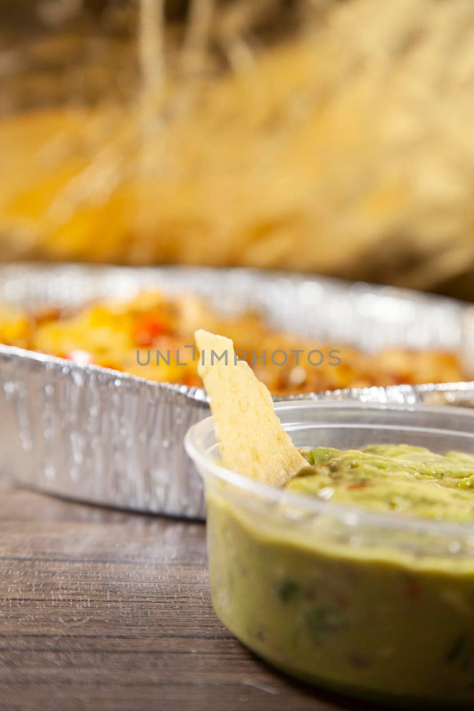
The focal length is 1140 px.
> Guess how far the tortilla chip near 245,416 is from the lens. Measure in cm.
about 30.0 cm
